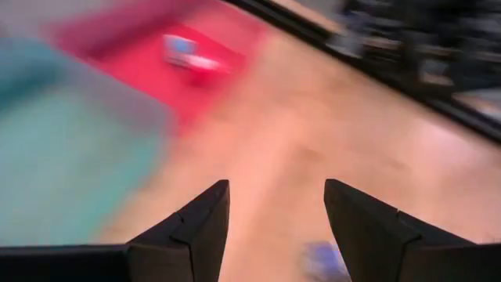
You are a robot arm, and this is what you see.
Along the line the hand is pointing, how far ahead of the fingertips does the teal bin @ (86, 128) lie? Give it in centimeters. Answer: Roughly 18.8 centimeters.
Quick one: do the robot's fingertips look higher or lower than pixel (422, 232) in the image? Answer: The robot's fingertips are higher in the image.
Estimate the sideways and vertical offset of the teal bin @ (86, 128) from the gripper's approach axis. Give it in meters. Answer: The gripper should go 0.207 meters left and 0.029 meters down.
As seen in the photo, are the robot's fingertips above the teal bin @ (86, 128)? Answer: No.
